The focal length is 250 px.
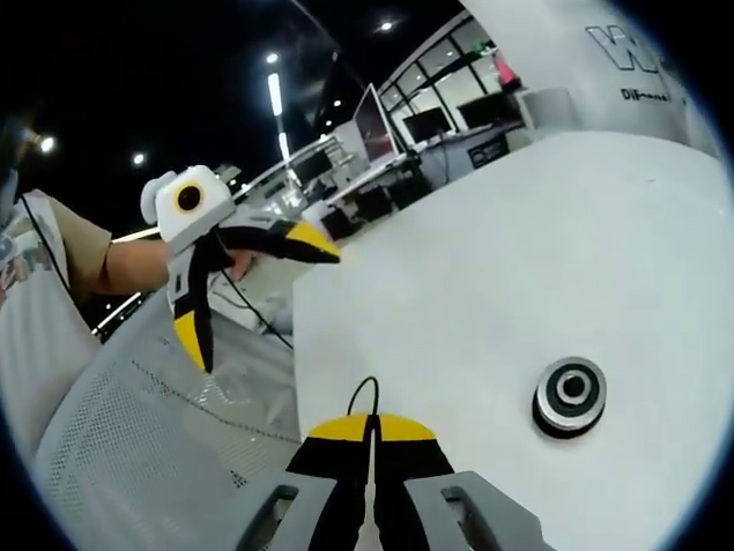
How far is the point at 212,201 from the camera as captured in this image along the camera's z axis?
0.185 m

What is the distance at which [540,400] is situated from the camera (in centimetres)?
8.8

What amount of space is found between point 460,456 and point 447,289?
0.534ft

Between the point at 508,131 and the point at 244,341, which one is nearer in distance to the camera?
the point at 244,341

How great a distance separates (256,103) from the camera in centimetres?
244.7

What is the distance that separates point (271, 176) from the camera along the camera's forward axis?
398.4cm

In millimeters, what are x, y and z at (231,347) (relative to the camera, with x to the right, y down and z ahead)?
(-161, 83, 251)

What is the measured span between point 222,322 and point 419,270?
251mm

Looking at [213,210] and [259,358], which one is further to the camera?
[259,358]

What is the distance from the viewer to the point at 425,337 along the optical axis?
0.645 feet

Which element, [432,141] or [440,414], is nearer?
[440,414]

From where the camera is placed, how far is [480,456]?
0.309ft

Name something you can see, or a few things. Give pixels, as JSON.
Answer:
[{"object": "ring", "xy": [363, 395]}]

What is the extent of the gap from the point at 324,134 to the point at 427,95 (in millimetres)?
2138

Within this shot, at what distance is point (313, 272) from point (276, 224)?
0.325m

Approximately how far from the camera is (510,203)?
324 millimetres

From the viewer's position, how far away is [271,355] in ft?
0.913

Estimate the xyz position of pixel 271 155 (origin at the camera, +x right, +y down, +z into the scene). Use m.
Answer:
(-1.804, -2.301, 3.993)
